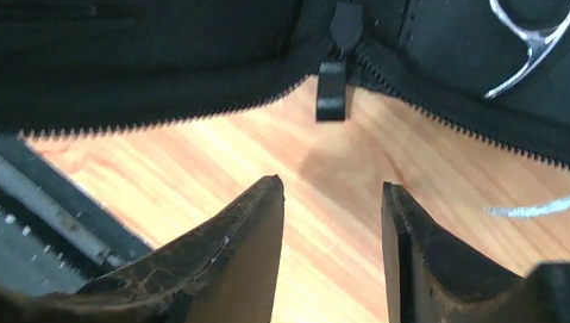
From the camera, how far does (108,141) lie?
0.621 feet

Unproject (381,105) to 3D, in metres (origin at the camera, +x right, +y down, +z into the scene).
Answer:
(0.028, -0.016, 0.146)

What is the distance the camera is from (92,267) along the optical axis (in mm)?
227

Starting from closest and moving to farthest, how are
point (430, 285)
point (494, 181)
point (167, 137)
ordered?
1. point (430, 285)
2. point (494, 181)
3. point (167, 137)

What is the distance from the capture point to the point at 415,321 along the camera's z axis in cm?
7.0

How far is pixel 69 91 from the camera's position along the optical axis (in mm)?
97

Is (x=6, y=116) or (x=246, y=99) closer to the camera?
(x=6, y=116)

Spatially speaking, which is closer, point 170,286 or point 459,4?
point 170,286

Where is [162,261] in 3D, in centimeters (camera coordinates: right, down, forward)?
(-2.0, 1.7, 9.1)

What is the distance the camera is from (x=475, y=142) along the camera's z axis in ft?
0.46

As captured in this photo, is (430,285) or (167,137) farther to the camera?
(167,137)

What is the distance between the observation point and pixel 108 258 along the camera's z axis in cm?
22.6

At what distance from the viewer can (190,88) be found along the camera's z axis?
11.2 cm

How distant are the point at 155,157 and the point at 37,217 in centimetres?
7.9

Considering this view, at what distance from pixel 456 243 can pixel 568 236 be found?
67 millimetres

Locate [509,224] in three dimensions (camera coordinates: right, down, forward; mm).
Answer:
(66, 19, 145)

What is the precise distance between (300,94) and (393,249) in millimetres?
67

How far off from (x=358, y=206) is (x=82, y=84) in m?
0.09

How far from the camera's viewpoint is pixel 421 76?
0.437 ft

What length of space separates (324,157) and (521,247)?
0.214 feet

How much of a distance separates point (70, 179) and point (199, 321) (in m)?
0.15

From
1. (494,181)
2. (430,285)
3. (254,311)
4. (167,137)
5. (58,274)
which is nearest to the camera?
(430,285)

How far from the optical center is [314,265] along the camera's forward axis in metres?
0.18
